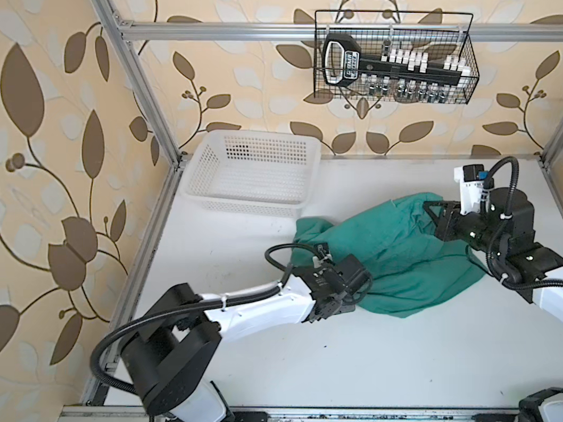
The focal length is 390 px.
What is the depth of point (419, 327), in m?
0.903
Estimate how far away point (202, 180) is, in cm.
110.5
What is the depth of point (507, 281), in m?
0.612
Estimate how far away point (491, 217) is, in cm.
63.7
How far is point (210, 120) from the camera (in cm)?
115.7
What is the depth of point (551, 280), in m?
0.560
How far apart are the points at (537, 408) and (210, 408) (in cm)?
53.2
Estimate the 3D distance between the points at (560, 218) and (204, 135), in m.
1.048
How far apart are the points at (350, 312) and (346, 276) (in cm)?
14.6
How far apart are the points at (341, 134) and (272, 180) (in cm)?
25.1
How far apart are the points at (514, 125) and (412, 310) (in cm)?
65.5
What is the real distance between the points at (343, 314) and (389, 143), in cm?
61.8
